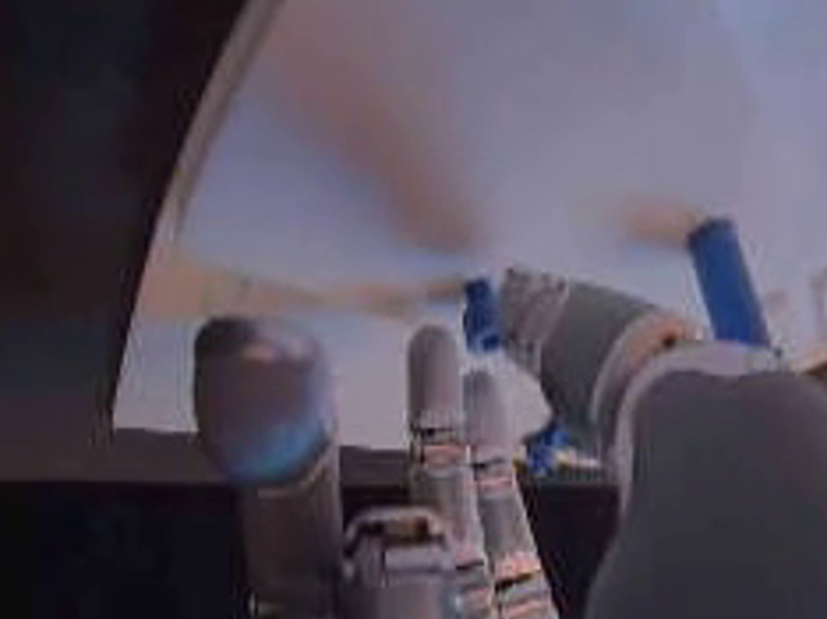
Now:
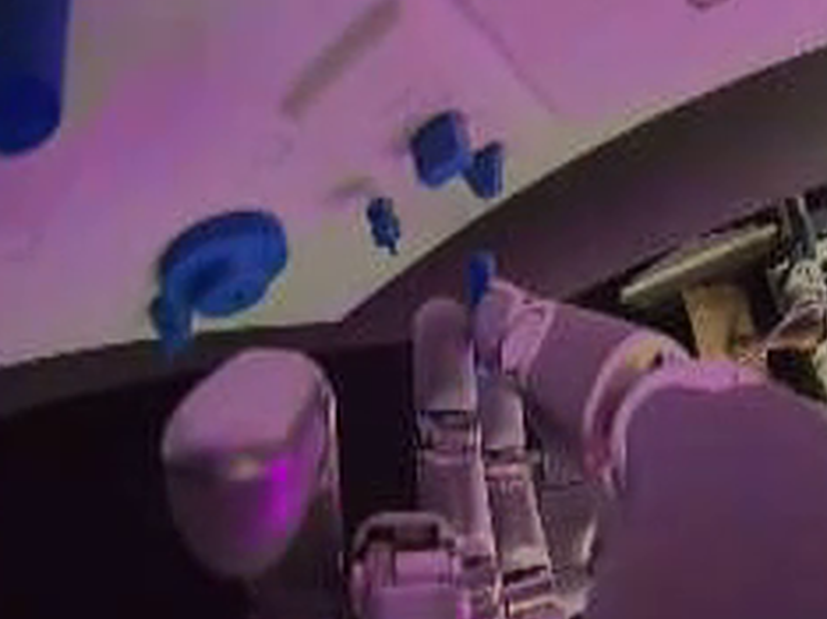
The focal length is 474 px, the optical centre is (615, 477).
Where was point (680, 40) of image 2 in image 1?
out of view
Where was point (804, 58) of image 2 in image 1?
out of view
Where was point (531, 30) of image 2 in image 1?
out of view
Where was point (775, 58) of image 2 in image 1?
out of view
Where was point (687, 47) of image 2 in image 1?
out of view
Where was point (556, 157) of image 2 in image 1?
[808, 365]
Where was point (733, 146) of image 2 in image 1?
out of view
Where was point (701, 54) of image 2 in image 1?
out of view
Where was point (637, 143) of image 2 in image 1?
out of view
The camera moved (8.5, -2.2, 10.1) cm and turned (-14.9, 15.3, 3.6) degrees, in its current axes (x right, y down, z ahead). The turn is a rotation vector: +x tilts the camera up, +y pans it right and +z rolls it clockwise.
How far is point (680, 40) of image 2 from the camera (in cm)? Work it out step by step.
Same point in image 1: out of view, so can't triangulate
Estimated depth ≈ 17.7 cm
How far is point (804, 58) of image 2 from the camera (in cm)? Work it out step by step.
Same point in image 1: out of view, so can't triangulate
Estimated depth ≈ 22.8 cm
